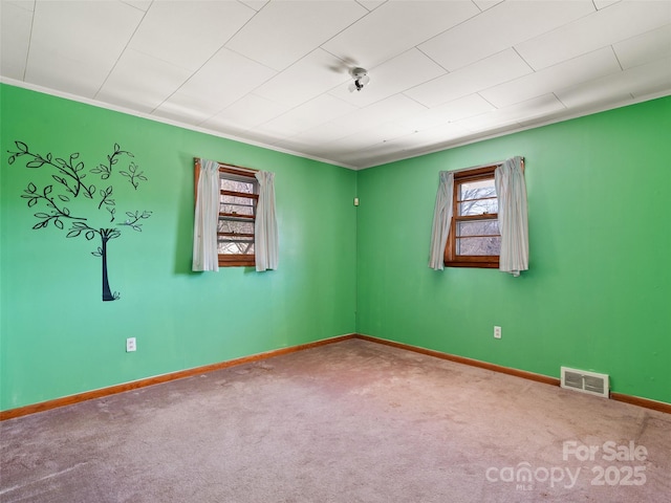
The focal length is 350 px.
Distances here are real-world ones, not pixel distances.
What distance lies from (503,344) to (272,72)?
3.40 meters

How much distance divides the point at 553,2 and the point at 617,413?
9.53ft

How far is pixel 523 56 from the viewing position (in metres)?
2.27

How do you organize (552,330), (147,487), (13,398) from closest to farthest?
1. (147,487)
2. (13,398)
3. (552,330)

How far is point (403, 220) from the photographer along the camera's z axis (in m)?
4.63

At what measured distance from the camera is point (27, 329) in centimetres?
271

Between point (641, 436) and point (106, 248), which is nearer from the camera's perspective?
point (641, 436)

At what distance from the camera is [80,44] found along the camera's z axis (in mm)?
2186

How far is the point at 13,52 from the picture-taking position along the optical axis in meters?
2.27

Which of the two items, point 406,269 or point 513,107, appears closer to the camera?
point 513,107

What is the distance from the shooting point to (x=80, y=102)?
2949 millimetres

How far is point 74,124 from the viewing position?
2926 millimetres

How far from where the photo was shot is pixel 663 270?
9.16 feet

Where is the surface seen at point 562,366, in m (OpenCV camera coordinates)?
(2.14, 1.08, 3.27)

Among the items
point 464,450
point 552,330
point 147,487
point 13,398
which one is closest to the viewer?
point 147,487

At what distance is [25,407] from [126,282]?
1144 mm

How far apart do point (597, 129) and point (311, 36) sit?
8.88ft

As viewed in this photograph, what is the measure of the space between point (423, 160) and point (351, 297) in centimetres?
217

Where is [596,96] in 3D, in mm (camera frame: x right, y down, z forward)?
(2147, -1274, 2859)

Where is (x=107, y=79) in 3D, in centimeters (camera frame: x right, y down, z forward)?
(-173, -131, 263)

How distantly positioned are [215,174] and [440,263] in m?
2.72

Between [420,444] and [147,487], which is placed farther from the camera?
[420,444]

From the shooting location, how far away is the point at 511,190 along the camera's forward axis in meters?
3.53
